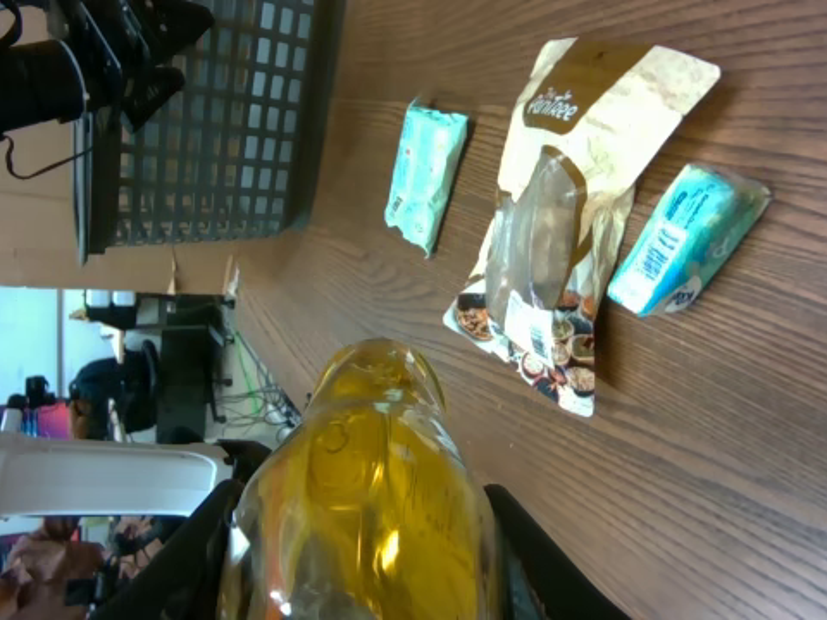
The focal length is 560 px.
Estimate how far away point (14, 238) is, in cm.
87.1
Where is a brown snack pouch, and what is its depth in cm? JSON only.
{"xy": [610, 93], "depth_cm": 30.1}
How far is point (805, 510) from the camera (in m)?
0.259
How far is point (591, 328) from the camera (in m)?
0.338
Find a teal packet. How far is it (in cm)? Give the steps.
Location: (714, 204)
Endpoints: (632, 311), (734, 175)
Span in the image = √((734 − 632)² + (311 − 175)²) = 170 px
Actual span ≈ 7.7 cm
Depth = focal length × actual span / span in the image = 560 × 7.7 / 170 = 25.4 cm
